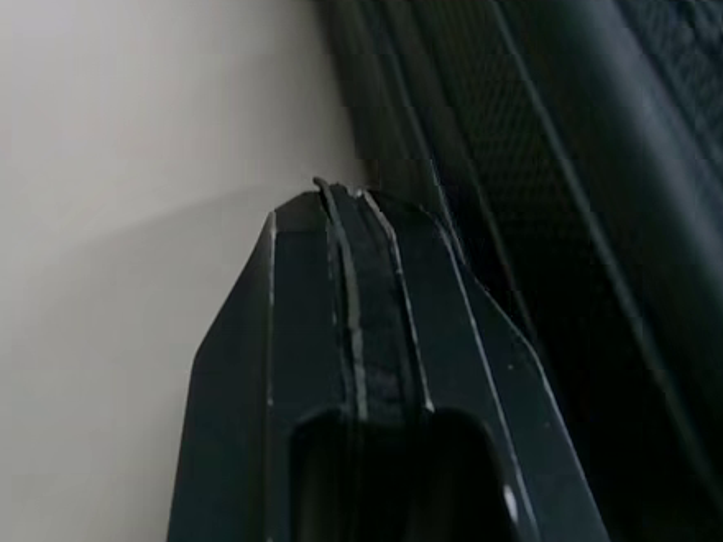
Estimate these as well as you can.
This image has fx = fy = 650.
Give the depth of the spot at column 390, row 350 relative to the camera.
about 61mm
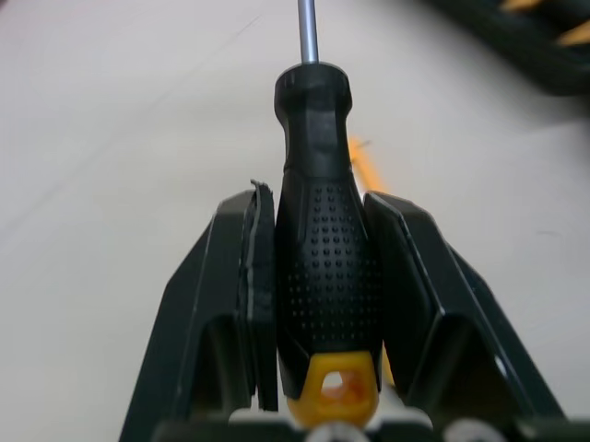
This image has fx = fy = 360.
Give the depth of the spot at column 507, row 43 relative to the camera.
about 201mm
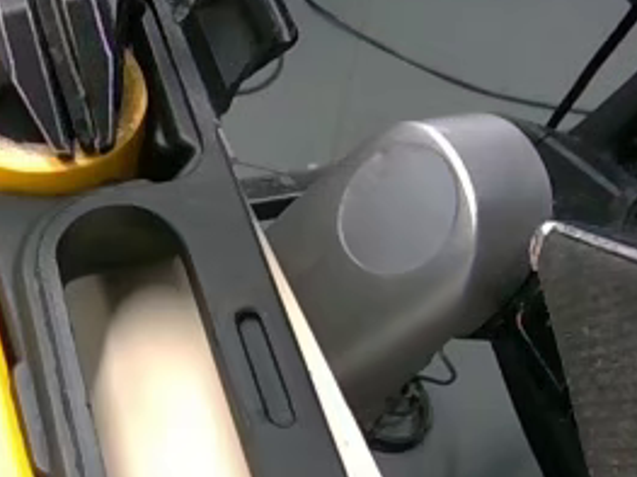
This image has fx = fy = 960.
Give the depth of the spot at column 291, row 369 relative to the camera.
about 195mm
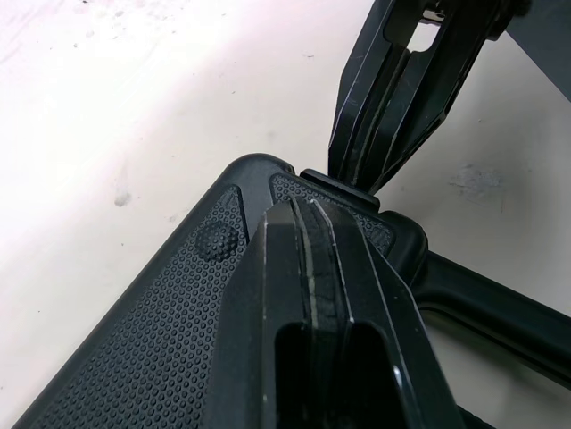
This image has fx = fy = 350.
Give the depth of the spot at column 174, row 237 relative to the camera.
about 103mm
